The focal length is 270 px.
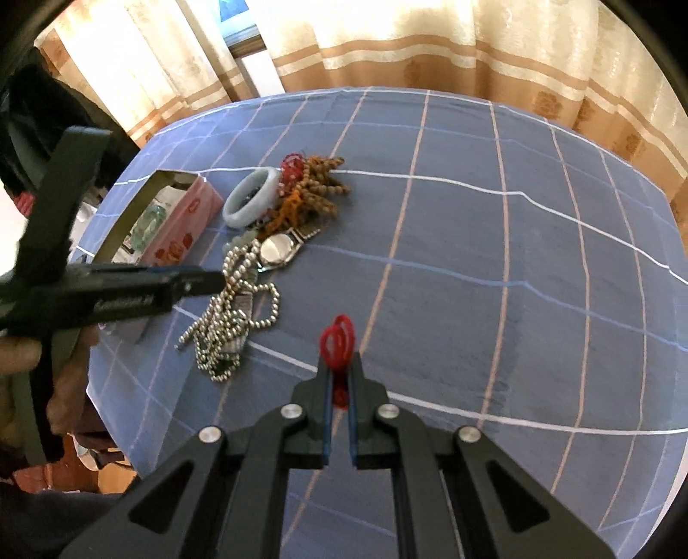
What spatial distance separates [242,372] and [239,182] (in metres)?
0.218

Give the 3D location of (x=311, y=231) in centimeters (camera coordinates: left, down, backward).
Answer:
(2.2, -5.3, -21.9)

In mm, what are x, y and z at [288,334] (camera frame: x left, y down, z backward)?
(35, 30, -189)

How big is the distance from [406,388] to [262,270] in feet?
0.471

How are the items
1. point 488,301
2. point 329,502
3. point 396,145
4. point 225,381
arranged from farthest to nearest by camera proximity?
1. point 396,145
2. point 225,381
3. point 488,301
4. point 329,502

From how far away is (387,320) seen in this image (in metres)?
0.175

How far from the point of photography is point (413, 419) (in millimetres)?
68

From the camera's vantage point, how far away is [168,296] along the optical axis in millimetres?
120

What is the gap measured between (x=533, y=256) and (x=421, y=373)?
130 mm

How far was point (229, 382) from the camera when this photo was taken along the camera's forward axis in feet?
0.603

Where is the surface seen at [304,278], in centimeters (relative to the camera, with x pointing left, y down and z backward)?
(2.5, -1.1, -20.4)

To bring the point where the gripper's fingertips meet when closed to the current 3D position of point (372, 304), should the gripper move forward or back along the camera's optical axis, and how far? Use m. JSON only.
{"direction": "forward", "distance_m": 0.053}

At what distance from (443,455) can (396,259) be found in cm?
15.2

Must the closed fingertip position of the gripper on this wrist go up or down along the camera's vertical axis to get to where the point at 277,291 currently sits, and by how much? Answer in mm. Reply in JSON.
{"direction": "up", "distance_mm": 38}

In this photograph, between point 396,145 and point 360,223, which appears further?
point 396,145

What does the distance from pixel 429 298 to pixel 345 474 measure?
13.1cm

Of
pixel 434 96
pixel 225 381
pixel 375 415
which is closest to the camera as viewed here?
pixel 375 415

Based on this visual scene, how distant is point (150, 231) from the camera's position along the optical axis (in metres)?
0.271

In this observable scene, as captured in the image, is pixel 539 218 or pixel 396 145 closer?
pixel 539 218

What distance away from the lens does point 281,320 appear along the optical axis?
19.4cm

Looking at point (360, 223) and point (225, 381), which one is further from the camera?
point (360, 223)

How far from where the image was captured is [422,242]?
0.191 meters

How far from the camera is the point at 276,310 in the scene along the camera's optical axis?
0.197 metres

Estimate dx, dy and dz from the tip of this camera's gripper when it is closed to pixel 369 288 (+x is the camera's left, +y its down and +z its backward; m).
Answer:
(-0.022, -0.040, -0.059)

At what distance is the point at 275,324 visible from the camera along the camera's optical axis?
19.4cm

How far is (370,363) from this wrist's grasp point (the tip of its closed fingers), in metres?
0.044

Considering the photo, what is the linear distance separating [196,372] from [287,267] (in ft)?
0.390
